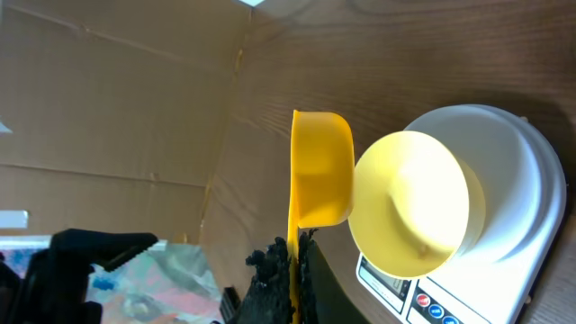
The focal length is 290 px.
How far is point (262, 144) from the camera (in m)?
0.680
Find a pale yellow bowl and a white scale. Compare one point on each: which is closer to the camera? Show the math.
Pale yellow bowl: pixel (412, 229), depth ≈ 26.1 cm
White scale: pixel (474, 292), depth ≈ 23.4 cm
Compare the depths: 23.4 < 26.1
Closer: white scale
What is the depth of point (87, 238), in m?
0.268
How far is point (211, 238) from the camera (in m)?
0.899
